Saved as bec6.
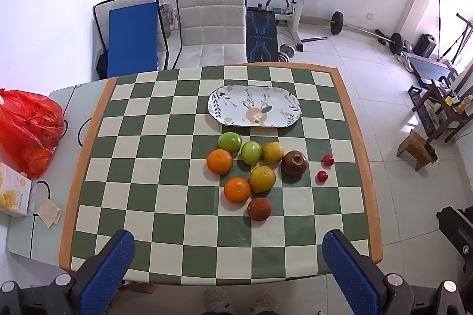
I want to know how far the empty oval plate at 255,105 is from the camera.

Looks like 69.5cm.

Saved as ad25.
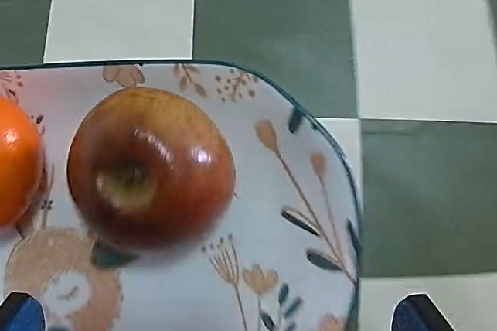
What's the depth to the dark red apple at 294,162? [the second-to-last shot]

55.5cm, roughly.

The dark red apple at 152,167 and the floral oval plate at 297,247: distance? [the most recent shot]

Roughly 8.0cm in a straight line.

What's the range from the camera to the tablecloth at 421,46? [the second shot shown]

I'd estimate 22.5cm.

